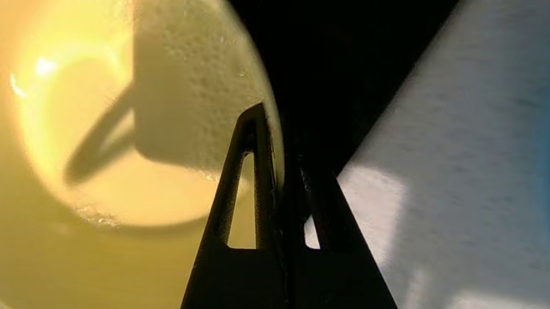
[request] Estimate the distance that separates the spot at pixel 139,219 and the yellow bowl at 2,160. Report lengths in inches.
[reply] 2 inches
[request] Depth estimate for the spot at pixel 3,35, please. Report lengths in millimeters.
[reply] 141 millimeters
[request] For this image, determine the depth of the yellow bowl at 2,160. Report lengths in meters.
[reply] 0.15 meters
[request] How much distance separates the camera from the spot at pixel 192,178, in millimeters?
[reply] 164 millimeters
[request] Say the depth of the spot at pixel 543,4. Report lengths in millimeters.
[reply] 152 millimeters
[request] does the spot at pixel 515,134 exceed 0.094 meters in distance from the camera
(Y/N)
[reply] Y
